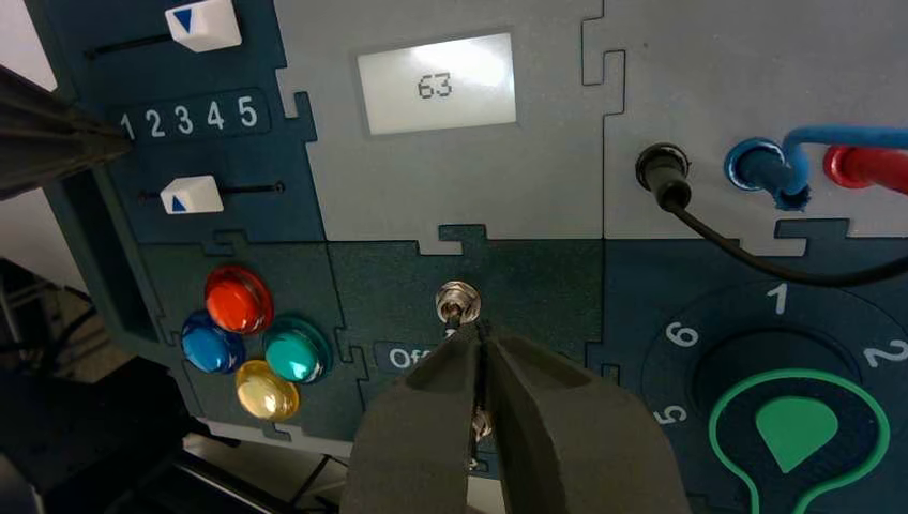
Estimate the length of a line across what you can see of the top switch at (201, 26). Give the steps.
Real size ≈ 2.0 cm
Opposite edges: (171, 34), (236, 19)
Size in pixels = sqrt((236 - 171)^2 + (34 - 19)^2) = 67 px
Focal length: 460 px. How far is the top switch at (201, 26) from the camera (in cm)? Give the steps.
Distance from the camera = focal length * real size / size in pixels = 460 * 2.0 / 67 = 13.7 cm
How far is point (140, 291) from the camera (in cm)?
22.3
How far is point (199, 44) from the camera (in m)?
0.146
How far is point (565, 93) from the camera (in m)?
0.130
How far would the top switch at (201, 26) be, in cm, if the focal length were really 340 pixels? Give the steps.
Distance from the camera = focal length * real size / size in pixels = 340 * 2.0 / 67 = 10.1 cm
